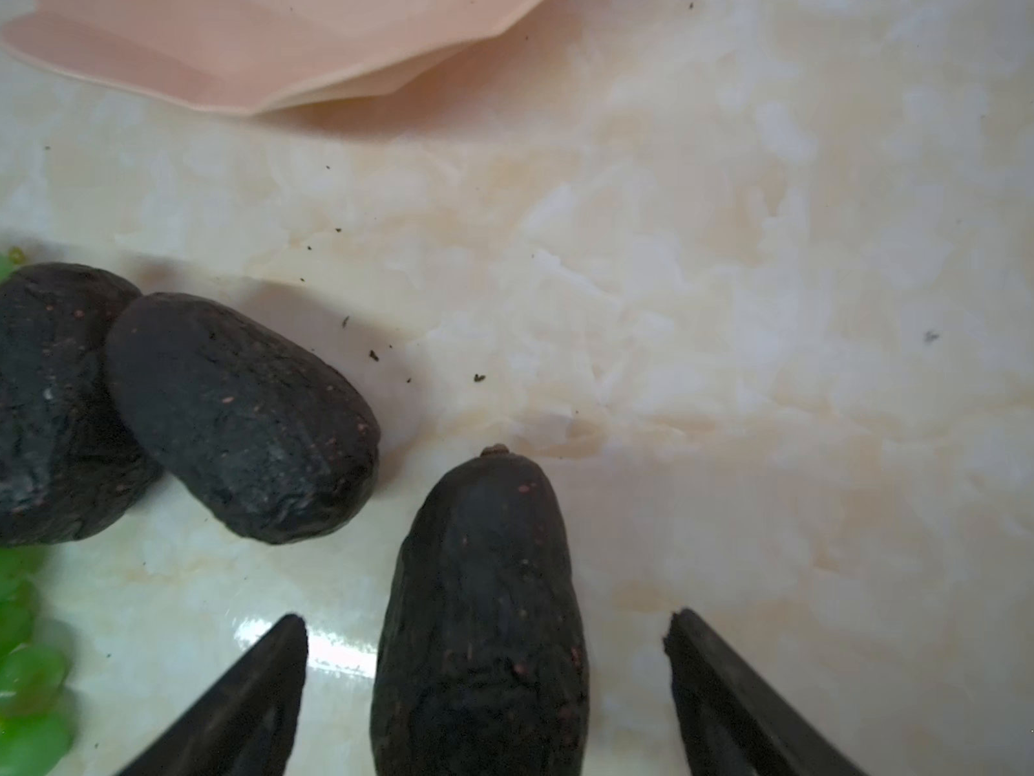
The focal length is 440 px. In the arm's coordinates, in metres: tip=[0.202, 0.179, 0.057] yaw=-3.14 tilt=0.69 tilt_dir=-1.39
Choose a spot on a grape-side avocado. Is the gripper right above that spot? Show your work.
Grape-side avocado: pixel (37, 402)
Spot straight below the gripper: (479, 637)
Offset right in the image: about -0.130 m
Offset up in the image: about 0.053 m
Image right, in the arm's axes = (cos(yaw), sin(yaw)) = (cos(-3.14), sin(-3.14)) = (-1.000, -0.002)
Image up, in the arm's axes = (-sin(yaw), cos(yaw)) = (0.002, -1.000)
Move = offset right * image right + offset up * image up = -0.130 * (-1.000, -0.002) + 0.053 * (0.002, -1.000) = (0.130, -0.053) m
Target = tip + move = (0.202, 0.179) + (0.130, -0.053) = (0.332, 0.126) m
Length of the move = sqrt(0.130^2 + (-0.053)^2) = 0.140 m
Lined up (within 0.02 m)? 0.140 >= 0.02, so no
